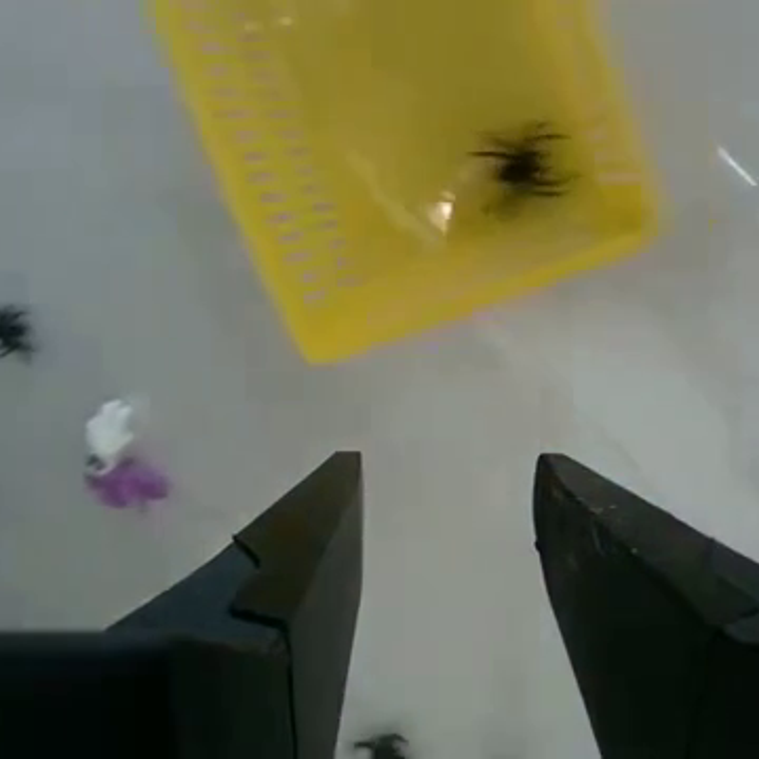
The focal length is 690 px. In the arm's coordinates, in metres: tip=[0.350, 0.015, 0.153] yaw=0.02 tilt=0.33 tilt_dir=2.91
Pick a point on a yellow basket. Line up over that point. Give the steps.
Yellow basket: pixel (351, 95)
Going straight down, the gripper lands at: (563, 317)
Offset right in the image ≈ -0.077 m
Offset up in the image ≈ 0.077 m
Image right, in the arm's axes = (cos(yaw), sin(yaw)) = (cos(0.02), sin(0.02)) = (1.000, 0.020)
Image up, in the arm's axes = (-sin(yaw), cos(yaw)) = (-0.020, 1.000)
Move = offset right × image right + offset up × image up = -0.077 × (1.000, 0.020) + 0.077 × (-0.020, 1.000) = (-0.079, 0.075) m
Goal = tip + move = (0.350, 0.015) + (-0.079, 0.075) = (0.271, 0.090) m
Distance to move = √((-0.079)² + 0.075²) = 0.109 m
Already lined up (within 0.02 m)? 0.109 ≥ 0.02, so no
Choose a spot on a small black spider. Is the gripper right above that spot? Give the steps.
Small black spider: pixel (5, 317)
Going straight down, the gripper lands at: (563, 317)
Offset right in the image ≈ -0.244 m
Offset up in the image ≈ -0.012 m
Image right, in the arm's axes = (cos(yaw), sin(yaw)) = (cos(0.02), sin(0.02)) = (1.000, 0.020)
Image up, in the arm's axes = (-sin(yaw), cos(yaw)) = (-0.020, 1.000)
Move = offset right × image right + offset up × image up = -0.244 × (1.000, 0.020) + (-0.012) × (-0.020, 1.000) = (-0.244, -0.017) m
Goal = tip + move = (0.350, 0.015) + (-0.244, -0.017) = (0.106, -0.002) m
Distance to move = √((-0.244)² + (-0.017)²) = 0.245 m
Lined up (within 0.02 m)? 0.245 ≥ 0.02, so no
